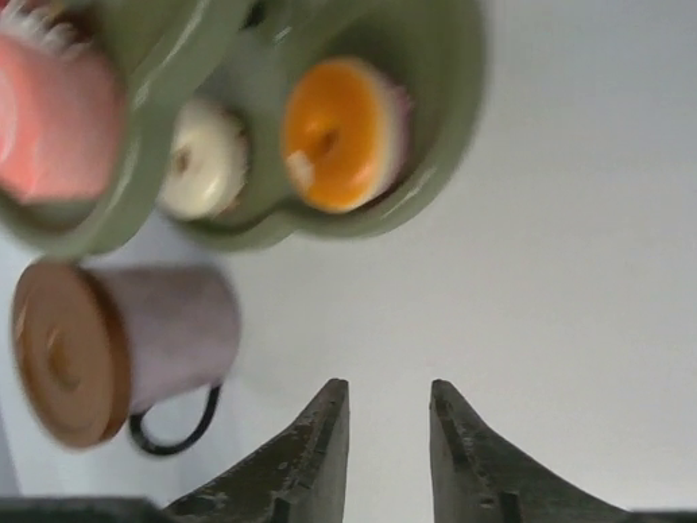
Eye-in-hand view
- Which side of the gripper, from the camera's view, would a correct description put the brown disc located at 70,347 on, right or left?
(a) right
(b) left
- (b)
- Would the brown disc located at 70,347 be cut away before the middle if you cropped the photo bit by bit from its right side?
(a) no
(b) yes
- (a)
